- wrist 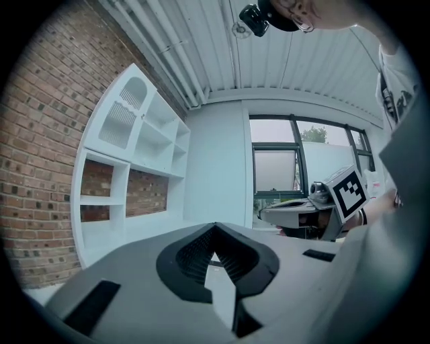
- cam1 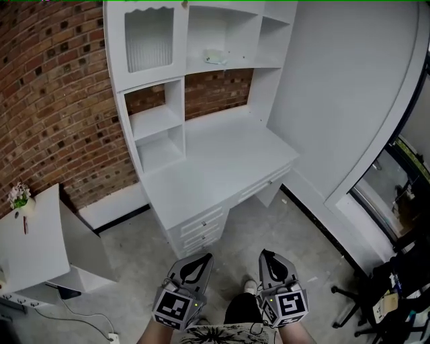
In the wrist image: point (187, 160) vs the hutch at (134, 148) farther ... point (187, 160)
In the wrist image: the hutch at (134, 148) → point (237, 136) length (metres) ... 1.3
